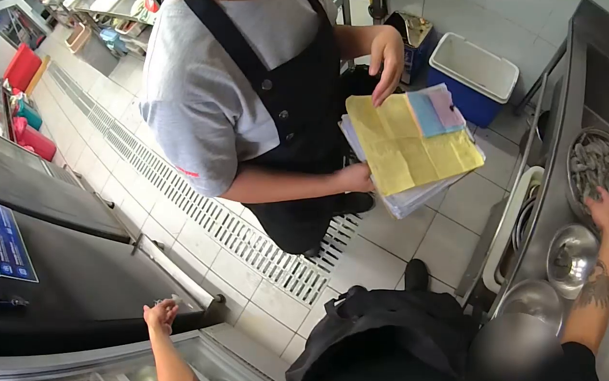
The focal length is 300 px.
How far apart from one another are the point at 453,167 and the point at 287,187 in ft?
1.209

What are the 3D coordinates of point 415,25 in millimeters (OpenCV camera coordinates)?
(565, -882, 1324)

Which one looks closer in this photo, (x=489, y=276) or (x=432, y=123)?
(x=432, y=123)

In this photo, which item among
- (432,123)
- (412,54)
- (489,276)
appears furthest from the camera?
(412,54)

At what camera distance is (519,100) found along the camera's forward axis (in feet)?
4.158

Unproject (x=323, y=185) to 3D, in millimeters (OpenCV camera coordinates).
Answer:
(35, -9, 565)

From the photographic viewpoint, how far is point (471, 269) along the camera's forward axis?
1205 mm

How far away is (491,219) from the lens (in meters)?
1.248

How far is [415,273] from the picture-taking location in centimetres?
134.8

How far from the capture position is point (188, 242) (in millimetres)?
1709

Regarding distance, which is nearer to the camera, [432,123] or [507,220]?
[432,123]

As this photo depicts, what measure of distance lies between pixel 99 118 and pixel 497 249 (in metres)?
3.106

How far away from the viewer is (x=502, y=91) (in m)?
1.285

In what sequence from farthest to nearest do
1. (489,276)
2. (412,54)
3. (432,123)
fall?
1. (412,54)
2. (489,276)
3. (432,123)

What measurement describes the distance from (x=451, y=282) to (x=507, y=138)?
0.878 metres

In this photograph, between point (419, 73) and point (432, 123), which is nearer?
point (432, 123)

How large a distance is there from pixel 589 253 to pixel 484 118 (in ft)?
3.635

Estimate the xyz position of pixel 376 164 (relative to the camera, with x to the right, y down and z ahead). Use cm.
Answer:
(13.3, -4.8, 54.6)

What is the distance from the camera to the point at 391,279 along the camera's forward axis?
1360 mm

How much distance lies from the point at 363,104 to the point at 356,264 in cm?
104.1

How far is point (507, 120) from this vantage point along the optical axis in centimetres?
135.5

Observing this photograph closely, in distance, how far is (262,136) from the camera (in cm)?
45.6

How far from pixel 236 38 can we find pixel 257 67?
0.167 feet
